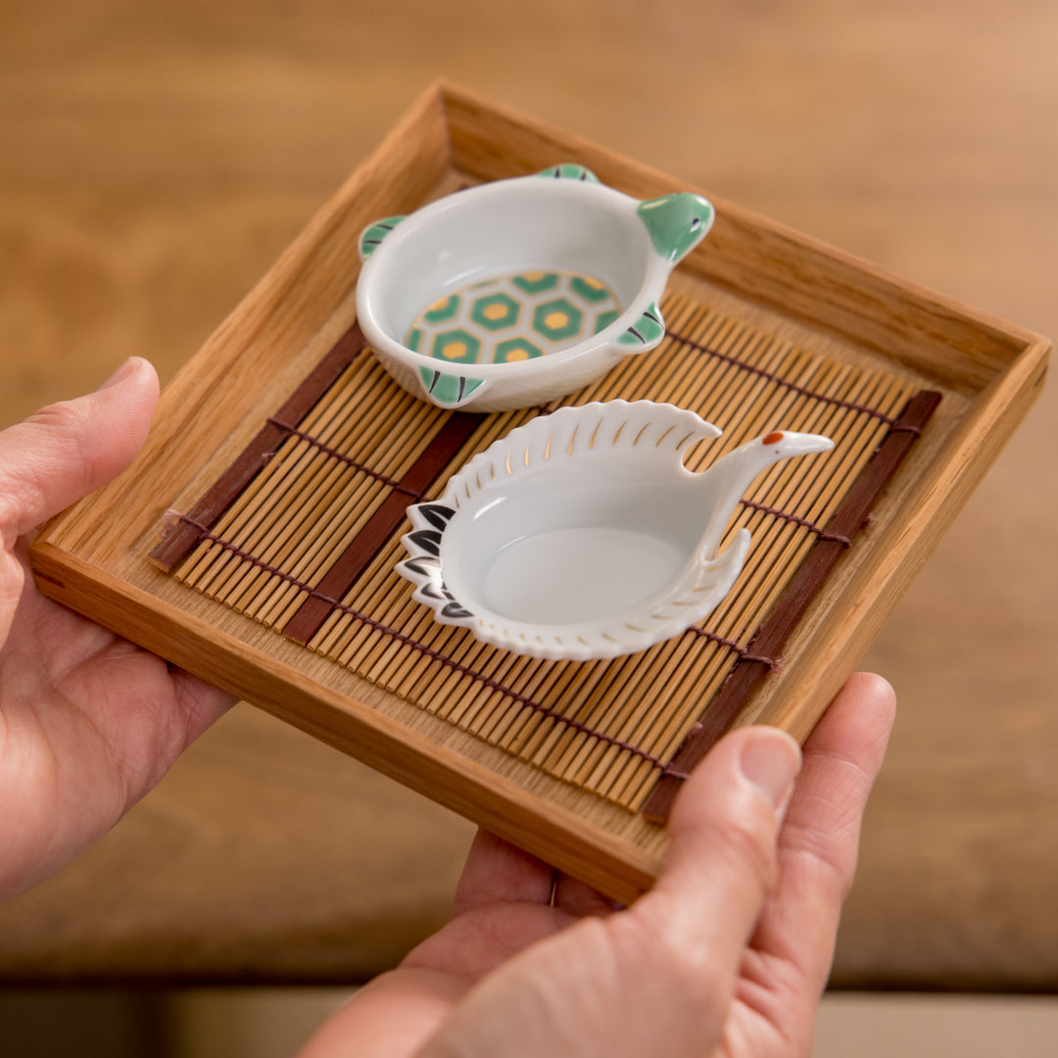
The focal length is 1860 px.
Question: Depth reading at the wooden tray at (454, 686)?
[A] 17 cm
[B] 3 cm
[C] 37 cm
[D] 8 cm
Answer: C

Question: Width of the wooden tray at (454, 686) please.
[A] 52 cm
[B] 9 cm
[C] 17 cm
[D] 30 cm
Answer: C

